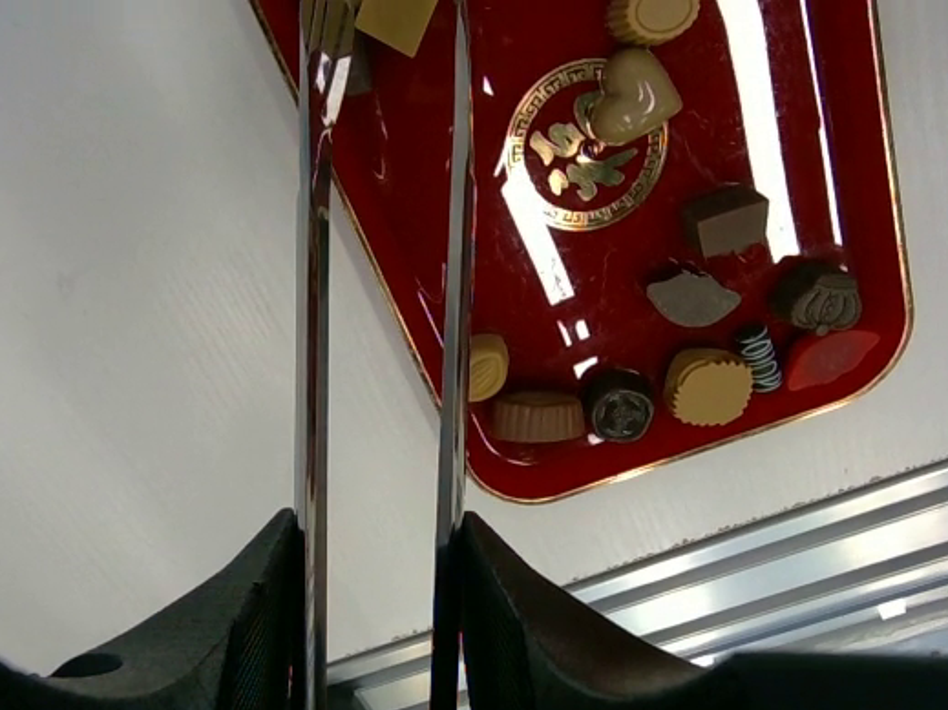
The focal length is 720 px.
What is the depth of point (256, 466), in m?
0.31
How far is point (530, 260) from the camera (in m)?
0.26
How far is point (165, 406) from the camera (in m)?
0.30
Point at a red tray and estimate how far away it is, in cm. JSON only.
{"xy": [766, 68], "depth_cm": 22.9}
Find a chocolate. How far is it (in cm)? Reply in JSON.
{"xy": [726, 219], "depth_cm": 23.3}
